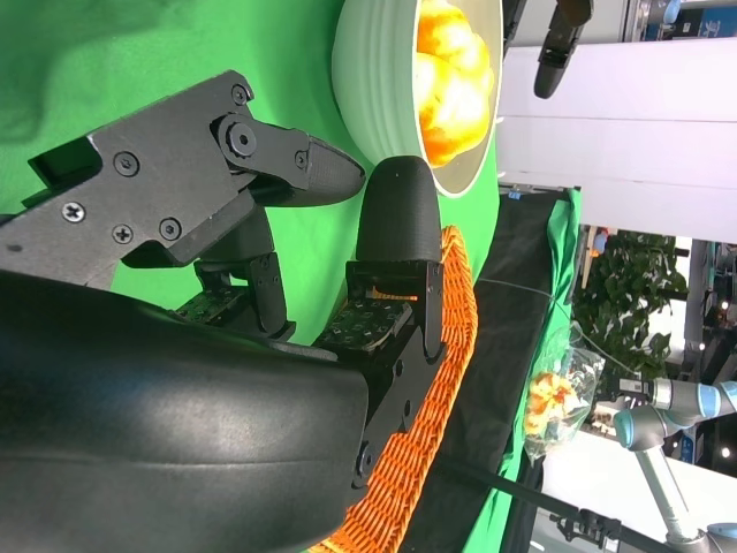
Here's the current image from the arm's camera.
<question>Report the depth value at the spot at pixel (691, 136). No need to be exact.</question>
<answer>2.2 m</answer>
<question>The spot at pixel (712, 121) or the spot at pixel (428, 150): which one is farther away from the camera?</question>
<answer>the spot at pixel (712, 121)</answer>
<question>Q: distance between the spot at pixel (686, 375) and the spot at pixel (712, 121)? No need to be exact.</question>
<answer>3.8 m</answer>
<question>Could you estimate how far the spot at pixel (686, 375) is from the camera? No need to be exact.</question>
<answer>4.8 m</answer>
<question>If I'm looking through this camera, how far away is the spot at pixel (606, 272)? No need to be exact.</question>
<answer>4.7 m</answer>
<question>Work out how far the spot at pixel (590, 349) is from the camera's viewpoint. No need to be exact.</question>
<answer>1.1 m</answer>
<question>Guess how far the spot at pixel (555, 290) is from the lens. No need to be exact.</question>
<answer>1.1 m</answer>
